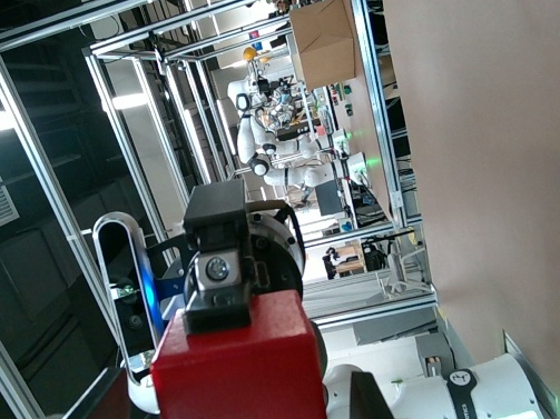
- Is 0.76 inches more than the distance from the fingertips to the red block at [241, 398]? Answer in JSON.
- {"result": true}
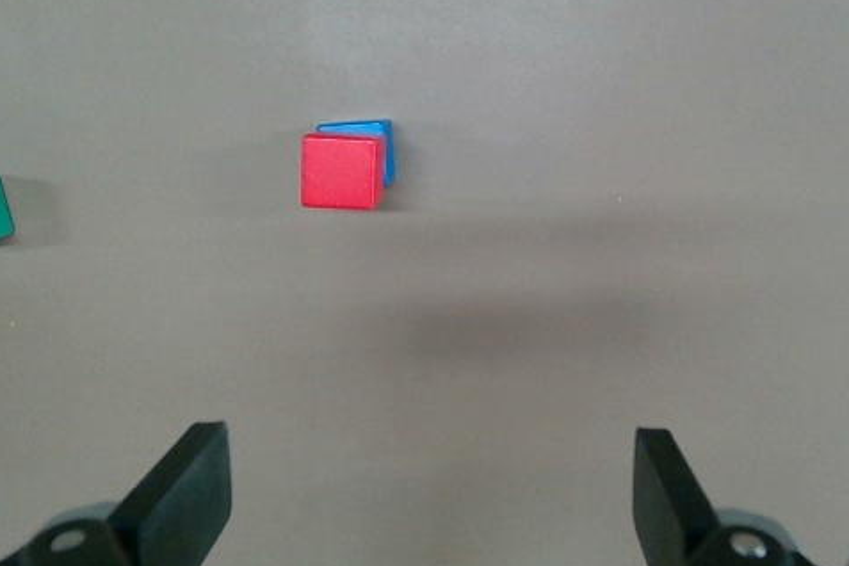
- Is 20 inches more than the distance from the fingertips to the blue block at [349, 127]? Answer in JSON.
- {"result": true}
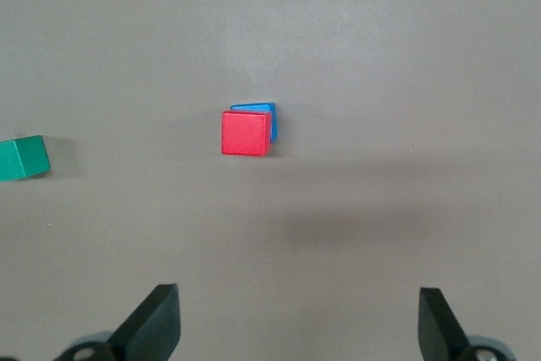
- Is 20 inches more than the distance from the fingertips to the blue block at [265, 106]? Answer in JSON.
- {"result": true}
